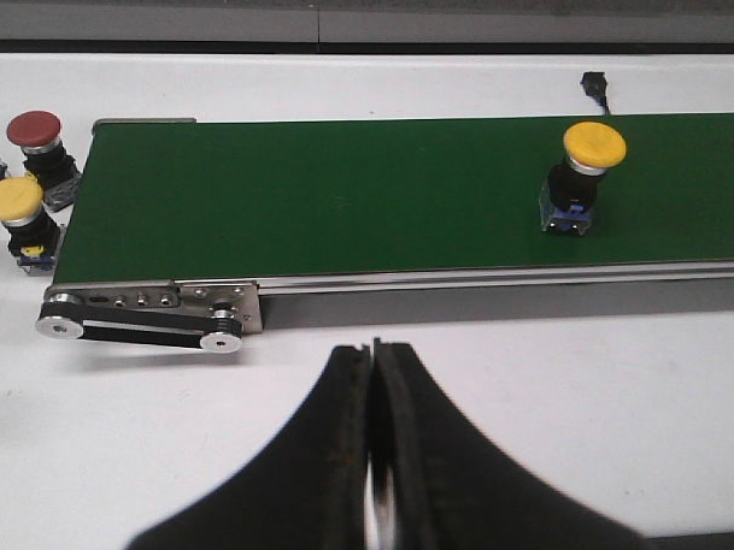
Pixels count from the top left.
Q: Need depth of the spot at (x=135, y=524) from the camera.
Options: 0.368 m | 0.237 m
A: 0.368 m
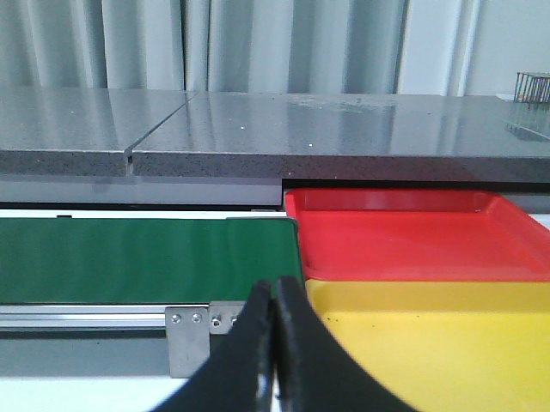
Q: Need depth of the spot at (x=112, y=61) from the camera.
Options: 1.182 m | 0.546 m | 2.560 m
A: 1.182 m
